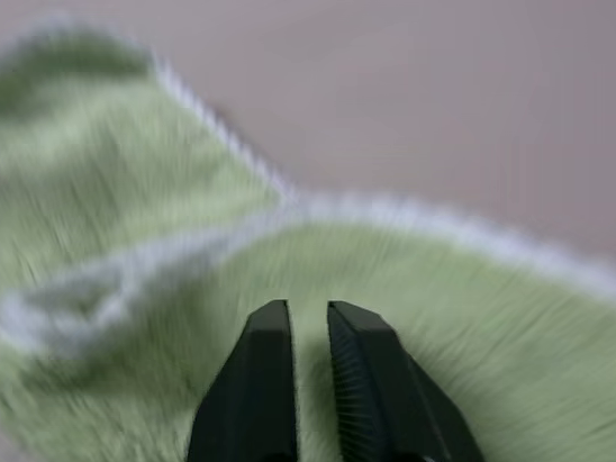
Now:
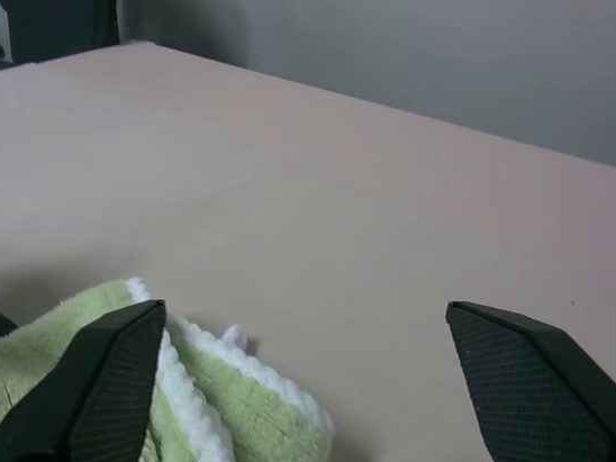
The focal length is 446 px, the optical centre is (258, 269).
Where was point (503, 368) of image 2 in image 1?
on the gripper
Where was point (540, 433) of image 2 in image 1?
on the gripper
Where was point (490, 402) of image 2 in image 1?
on the gripper
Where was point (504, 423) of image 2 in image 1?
on the gripper
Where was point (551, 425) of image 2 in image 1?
on the gripper
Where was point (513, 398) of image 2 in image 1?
on the gripper
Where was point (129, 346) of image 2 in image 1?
on the gripper
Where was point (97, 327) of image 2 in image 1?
on the gripper
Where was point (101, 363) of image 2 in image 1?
on the gripper
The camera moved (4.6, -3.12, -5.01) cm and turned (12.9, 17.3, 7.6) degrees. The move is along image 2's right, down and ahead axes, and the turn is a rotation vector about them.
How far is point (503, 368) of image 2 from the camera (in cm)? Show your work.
In image 1: it moves with the camera, so can't triangulate
Estimated depth ≈ 8.0 cm
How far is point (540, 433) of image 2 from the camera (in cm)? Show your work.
In image 1: it moves with the camera, so can't triangulate
Estimated depth ≈ 7.0 cm
